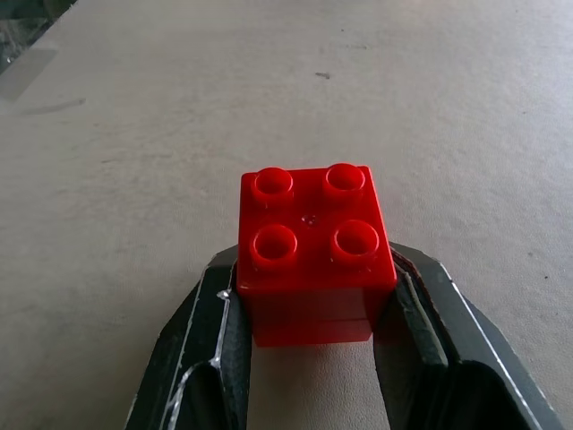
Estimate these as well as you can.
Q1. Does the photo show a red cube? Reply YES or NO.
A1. YES

